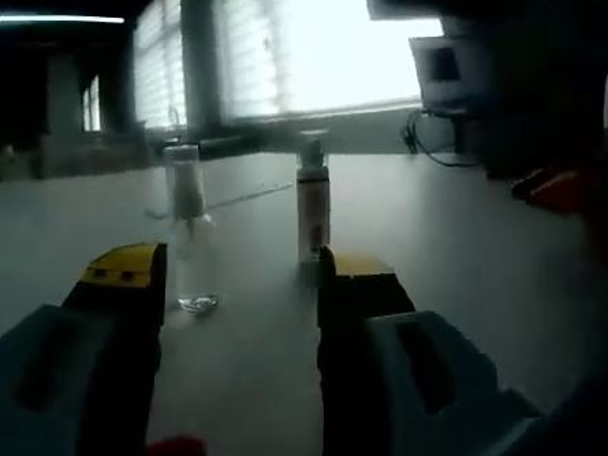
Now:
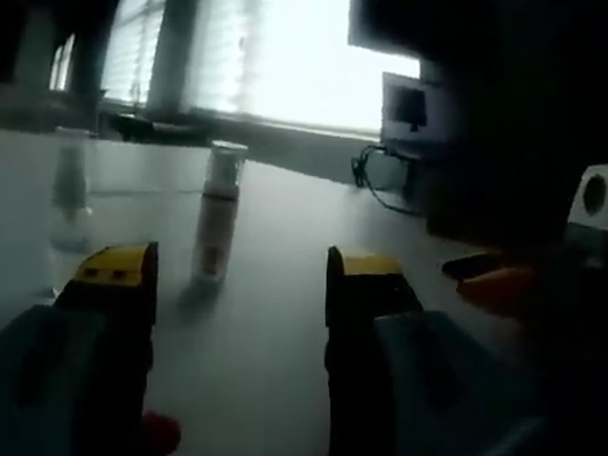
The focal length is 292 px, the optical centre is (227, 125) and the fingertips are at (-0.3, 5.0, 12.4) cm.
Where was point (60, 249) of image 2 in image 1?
[185, 260]
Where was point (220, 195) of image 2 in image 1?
[313, 178]
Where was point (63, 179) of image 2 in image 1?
[181, 191]
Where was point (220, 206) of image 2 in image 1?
[316, 188]
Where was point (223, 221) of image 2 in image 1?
[321, 201]
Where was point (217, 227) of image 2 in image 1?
[317, 206]
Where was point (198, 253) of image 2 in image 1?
[305, 234]
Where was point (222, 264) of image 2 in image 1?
[326, 239]
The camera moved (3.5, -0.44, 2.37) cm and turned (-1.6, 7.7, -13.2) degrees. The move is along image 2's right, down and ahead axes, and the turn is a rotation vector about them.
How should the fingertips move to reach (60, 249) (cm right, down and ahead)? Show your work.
Match in image 1: (185, 260)
Lens distortion: too large to triangulate
Depth by eye ≈ 15.1 cm
Right of the camera ≈ -10.6 cm
Down from the camera ≈ 7.9 cm
Offset = (right, down, depth) - fingertips = (-10.6, 7.9, 15.1) - (-0.3, 5.0, 12.4) = (-10.3, 2.9, 2.7) cm
Between the fingers? no
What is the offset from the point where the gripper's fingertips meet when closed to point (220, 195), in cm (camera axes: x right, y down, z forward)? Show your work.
Match in image 1: (313, 178)
Lens distortion: too large to triangulate
Depth by eye ≈ 21.4 cm
Right of the camera ≈ -0.5 cm
Down from the camera ≈ 5.3 cm
Offset = (right, down, depth) - fingertips = (-0.5, 5.3, 21.4) - (-0.3, 5.0, 12.4) = (-0.2, 0.3, 9.0) cm
Between the fingers? no
